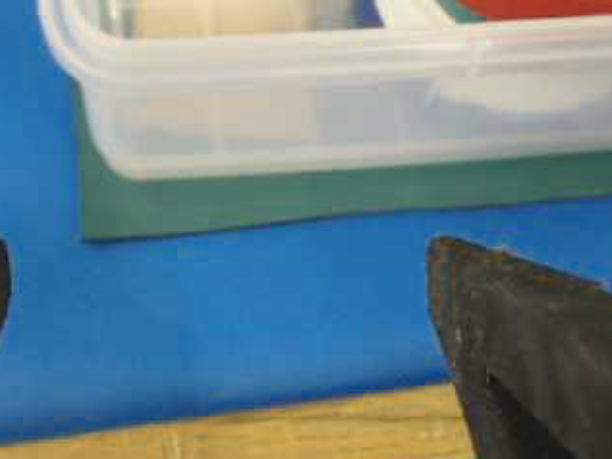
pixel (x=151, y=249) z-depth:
32.3 centimetres
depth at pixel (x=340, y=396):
31.2 centimetres
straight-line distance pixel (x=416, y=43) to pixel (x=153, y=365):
10.5 centimetres
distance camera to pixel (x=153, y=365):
31.0 centimetres
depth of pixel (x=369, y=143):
32.0 centimetres
